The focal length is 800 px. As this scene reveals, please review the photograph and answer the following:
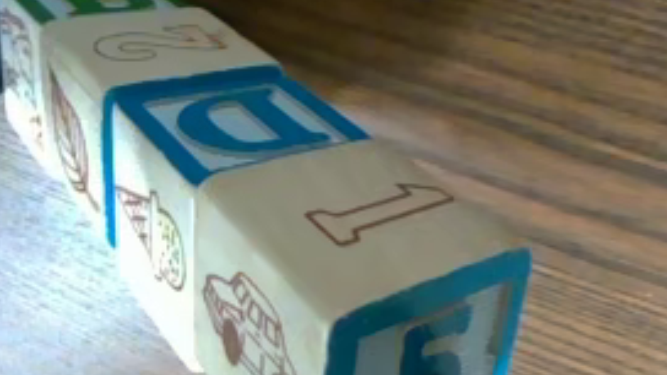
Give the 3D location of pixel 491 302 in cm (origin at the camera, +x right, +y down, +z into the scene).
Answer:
(1.9, 1.4, 9.6)

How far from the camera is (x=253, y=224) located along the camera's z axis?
0.097 m

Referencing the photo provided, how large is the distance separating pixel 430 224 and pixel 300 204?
0.054ft

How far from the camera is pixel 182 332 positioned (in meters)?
0.115

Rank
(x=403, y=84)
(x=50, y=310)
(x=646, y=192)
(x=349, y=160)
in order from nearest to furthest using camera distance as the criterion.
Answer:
1. (x=349, y=160)
2. (x=646, y=192)
3. (x=403, y=84)
4. (x=50, y=310)

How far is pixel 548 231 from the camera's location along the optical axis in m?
0.147

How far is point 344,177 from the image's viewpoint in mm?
107

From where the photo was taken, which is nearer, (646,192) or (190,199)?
(190,199)

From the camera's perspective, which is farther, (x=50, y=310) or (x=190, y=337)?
(x=50, y=310)

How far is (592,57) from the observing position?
0.424 ft

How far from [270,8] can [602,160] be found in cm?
7.3

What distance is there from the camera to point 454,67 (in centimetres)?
14.5

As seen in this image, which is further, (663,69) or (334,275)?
(663,69)

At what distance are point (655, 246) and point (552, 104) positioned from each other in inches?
1.23

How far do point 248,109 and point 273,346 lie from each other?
41 millimetres

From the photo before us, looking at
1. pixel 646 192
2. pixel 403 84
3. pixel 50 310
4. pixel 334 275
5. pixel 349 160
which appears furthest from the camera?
pixel 50 310

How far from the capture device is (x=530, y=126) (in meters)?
0.141

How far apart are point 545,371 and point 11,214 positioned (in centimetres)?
16.1

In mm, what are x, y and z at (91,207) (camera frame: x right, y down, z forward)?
(-38, 3, 136)

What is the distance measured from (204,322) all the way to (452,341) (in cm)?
3.4

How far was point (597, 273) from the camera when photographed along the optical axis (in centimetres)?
14.4

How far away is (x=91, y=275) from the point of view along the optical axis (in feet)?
0.766

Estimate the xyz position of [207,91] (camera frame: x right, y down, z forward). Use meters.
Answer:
(-0.019, -0.015, 0.126)
